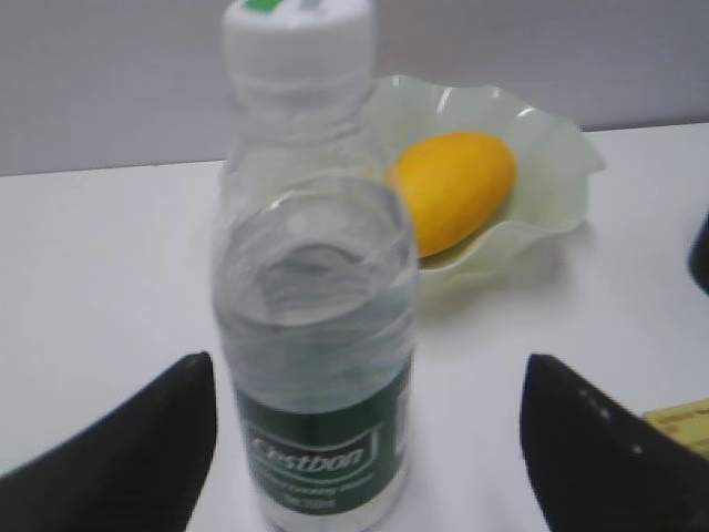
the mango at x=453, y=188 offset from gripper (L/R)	Right: 5.6 cm.
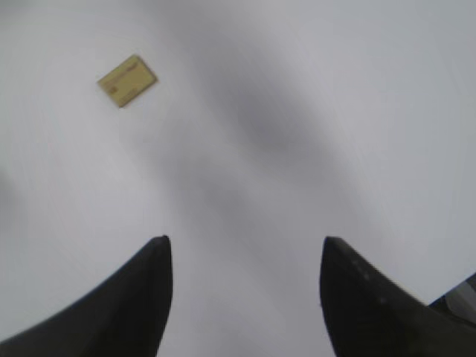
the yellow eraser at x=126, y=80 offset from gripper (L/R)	Left: 7.9 cm.
